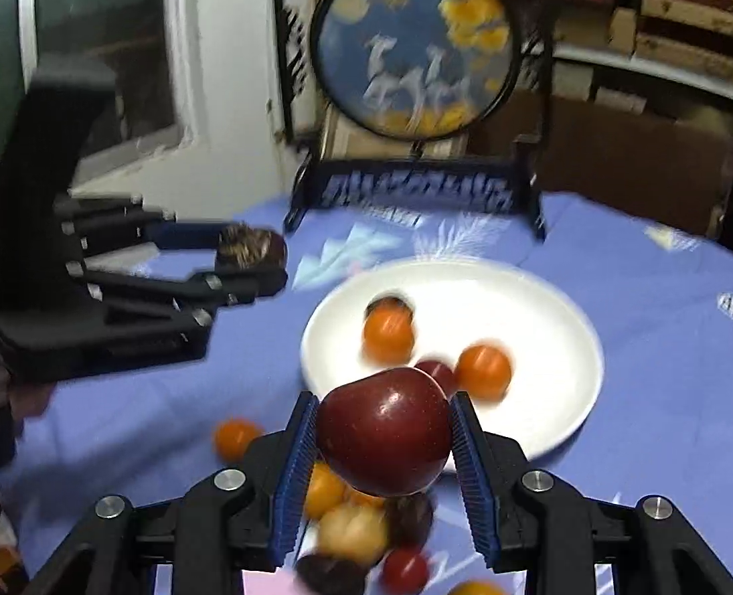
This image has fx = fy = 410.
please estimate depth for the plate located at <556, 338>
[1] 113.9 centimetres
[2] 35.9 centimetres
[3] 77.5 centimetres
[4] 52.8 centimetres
[2] 35.9 centimetres

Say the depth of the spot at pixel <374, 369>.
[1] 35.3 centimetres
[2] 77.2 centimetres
[1] 35.3 centimetres

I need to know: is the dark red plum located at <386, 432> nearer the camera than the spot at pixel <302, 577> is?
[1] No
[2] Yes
[2] Yes

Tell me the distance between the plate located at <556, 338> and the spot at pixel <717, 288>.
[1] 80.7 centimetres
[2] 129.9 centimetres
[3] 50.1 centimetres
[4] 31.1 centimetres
[4] 31.1 centimetres

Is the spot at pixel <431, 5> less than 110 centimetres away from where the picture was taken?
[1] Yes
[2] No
[1] Yes

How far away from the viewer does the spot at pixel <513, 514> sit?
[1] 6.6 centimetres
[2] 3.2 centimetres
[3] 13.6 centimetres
[1] 6.6 centimetres

